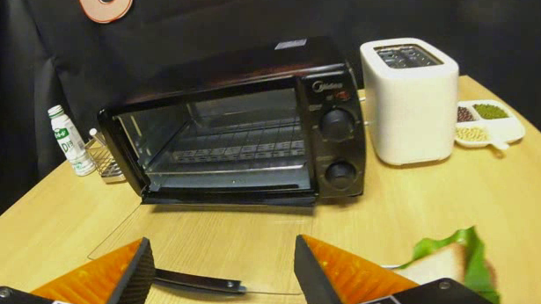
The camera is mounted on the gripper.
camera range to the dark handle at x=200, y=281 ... 23.4 cm
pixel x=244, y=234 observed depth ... 33.8 cm
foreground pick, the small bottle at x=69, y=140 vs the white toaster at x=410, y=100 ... the white toaster
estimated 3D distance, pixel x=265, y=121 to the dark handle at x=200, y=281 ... 33.0 cm
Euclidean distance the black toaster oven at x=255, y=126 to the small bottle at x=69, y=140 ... 38.2 cm
